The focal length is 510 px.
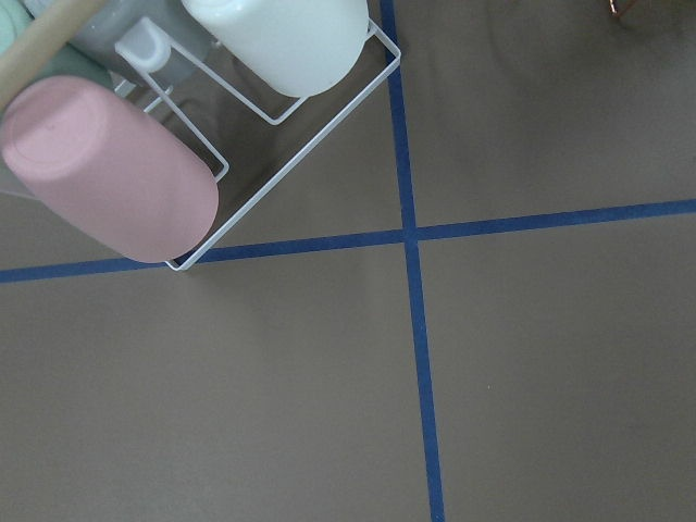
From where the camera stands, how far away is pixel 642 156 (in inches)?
14.09

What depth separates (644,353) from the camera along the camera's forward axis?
35.7 centimetres

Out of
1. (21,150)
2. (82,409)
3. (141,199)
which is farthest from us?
(82,409)

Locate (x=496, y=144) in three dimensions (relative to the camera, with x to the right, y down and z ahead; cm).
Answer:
(10.6, -8.6, 36.4)

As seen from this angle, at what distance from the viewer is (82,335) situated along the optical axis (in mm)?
380

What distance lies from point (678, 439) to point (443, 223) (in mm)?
225

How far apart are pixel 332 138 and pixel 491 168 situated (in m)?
0.117

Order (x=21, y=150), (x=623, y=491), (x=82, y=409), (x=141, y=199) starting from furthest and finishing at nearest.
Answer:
(x=82, y=409) > (x=623, y=491) > (x=141, y=199) > (x=21, y=150)

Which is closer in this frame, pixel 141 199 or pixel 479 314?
pixel 141 199

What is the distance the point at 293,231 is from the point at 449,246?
0.115m

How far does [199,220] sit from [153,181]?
4.2 centimetres

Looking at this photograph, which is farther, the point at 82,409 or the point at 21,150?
the point at 82,409

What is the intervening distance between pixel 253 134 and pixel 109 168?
163mm

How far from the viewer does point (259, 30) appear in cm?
22.9

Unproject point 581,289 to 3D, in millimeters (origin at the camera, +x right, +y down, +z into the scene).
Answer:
(166, 18, 360)

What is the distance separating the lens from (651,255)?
0.357 m

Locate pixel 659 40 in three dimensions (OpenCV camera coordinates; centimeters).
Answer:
(22.1, -15.9, 35.8)

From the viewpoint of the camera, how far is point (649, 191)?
35.8cm

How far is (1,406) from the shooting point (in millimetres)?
383

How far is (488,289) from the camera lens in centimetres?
36.4

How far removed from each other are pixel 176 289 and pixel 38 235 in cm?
11.6

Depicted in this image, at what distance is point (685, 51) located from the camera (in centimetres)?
35.7
